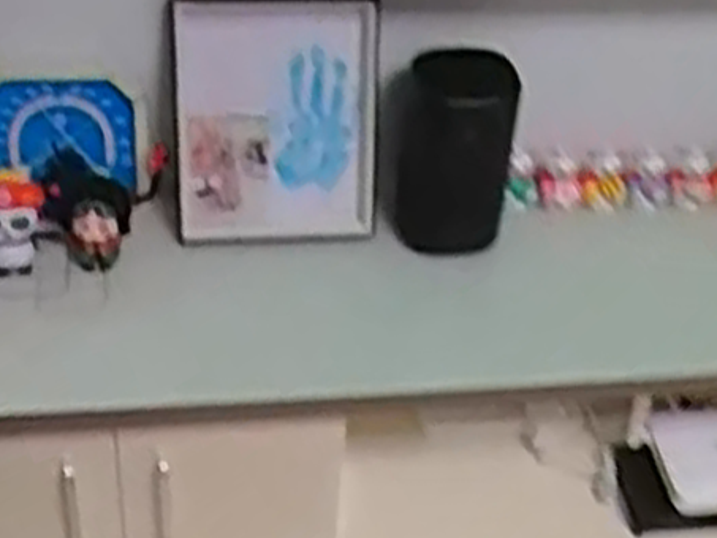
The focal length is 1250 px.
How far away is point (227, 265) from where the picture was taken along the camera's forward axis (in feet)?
4.803

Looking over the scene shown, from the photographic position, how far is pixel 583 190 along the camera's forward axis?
1.515 meters

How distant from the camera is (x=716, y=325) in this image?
5.098ft

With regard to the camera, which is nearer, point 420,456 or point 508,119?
point 508,119

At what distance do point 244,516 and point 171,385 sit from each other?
17.7cm

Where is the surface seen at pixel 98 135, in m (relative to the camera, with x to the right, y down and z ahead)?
(-0.297, -0.153, 1.438)

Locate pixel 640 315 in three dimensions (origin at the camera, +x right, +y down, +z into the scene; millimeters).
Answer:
(346, 57, 1535)

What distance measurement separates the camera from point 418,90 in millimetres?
1388

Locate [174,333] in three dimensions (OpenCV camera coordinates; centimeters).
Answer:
(-21.5, 7.5, 147.0)

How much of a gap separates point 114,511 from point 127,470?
0.066 metres

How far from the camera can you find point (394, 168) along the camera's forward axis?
1.439 metres

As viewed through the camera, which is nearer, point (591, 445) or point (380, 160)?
point (380, 160)

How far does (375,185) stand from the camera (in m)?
1.451

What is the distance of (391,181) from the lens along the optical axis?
144.2 centimetres

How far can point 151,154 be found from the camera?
140.3cm

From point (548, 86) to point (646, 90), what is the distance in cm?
12.0

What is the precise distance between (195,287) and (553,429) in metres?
0.509

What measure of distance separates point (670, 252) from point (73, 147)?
0.722 m

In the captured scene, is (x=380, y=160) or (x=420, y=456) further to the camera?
(x=420, y=456)

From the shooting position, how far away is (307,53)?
4.521 ft

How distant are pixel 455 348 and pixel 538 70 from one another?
1.146ft
